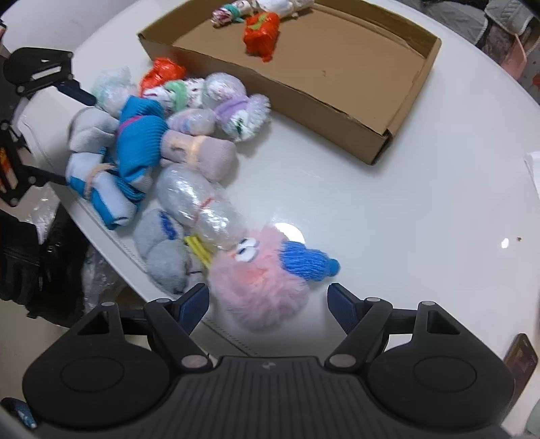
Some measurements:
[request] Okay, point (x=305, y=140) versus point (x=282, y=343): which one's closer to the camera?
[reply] point (x=282, y=343)
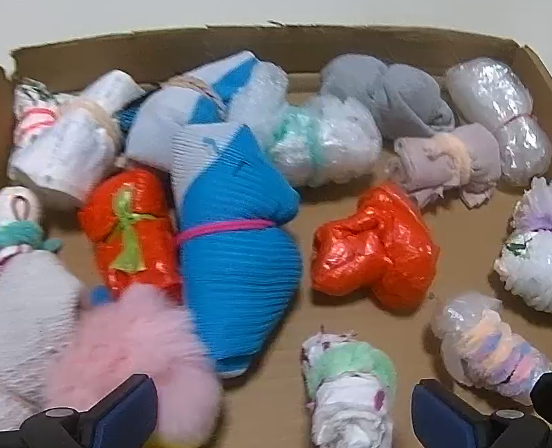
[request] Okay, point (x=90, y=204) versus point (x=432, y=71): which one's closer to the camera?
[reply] point (x=90, y=204)
